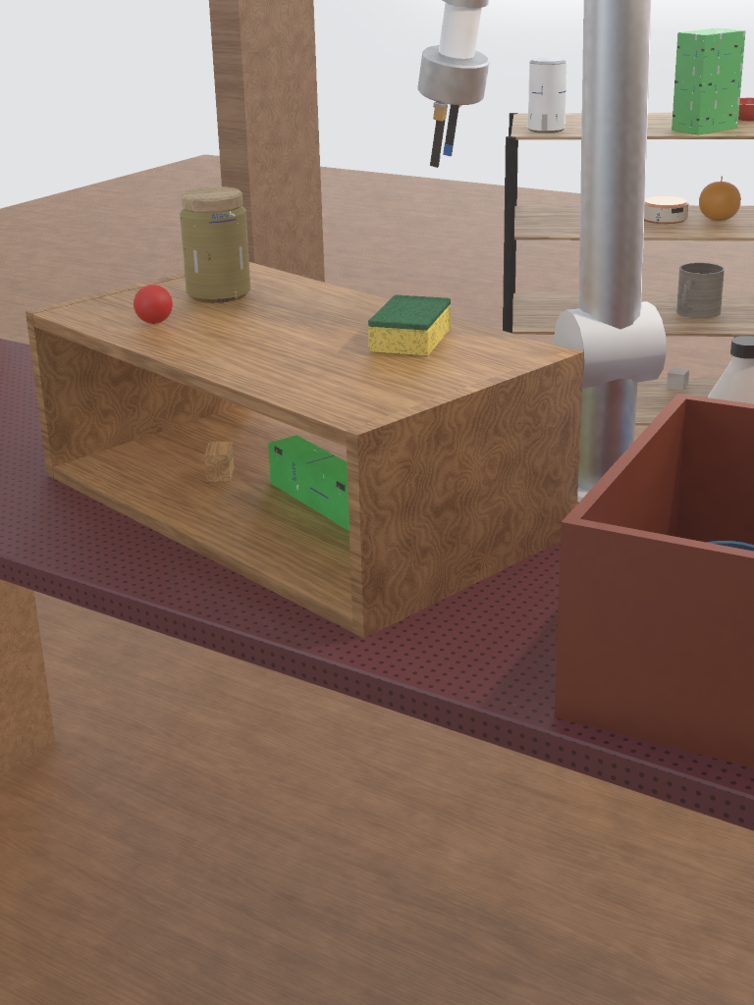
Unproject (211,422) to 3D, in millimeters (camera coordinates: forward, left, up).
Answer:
(1652, 197, 95)

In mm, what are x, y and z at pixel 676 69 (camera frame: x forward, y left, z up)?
(2403, -521, 752)

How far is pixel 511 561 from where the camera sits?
1.324 metres

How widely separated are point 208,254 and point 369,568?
45.4 centimetres

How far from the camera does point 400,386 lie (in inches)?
48.56

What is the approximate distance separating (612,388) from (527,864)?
0.926 metres

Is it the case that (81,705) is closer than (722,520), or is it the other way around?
(722,520)

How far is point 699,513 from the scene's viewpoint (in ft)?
4.203

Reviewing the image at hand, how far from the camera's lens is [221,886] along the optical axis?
6.514ft

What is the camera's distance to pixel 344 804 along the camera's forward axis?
84.83 inches

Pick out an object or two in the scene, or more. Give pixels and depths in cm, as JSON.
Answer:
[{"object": "ball", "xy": [152, 303], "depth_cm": 139.8}, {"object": "sponge", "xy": [409, 325], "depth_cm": 129.6}]

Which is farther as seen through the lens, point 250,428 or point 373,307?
point 250,428

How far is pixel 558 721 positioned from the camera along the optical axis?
3.548 feet

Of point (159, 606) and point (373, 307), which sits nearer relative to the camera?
point (159, 606)

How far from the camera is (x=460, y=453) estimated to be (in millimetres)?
1225

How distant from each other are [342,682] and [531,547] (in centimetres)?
26.8

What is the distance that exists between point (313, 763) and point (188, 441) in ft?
2.725

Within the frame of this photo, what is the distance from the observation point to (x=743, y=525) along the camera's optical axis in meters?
1.265
